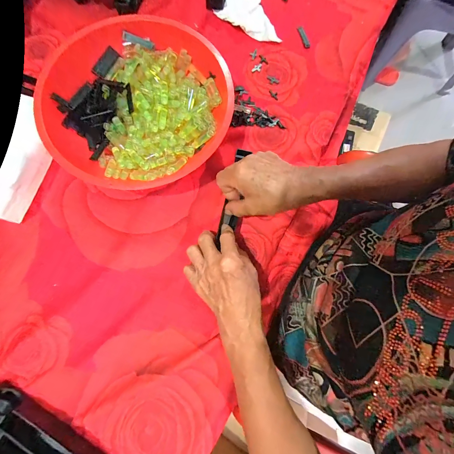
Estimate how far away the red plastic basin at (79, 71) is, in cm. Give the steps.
Endpoints: (33, 102), (234, 102)
True span ≈ 28.4 cm
Span in the image = 234 - 33 = 201 px
Focal length ≈ 250 px
Depth = focal length · true span / span in the image = 250 · 28.4 / 201 = 35.3 cm
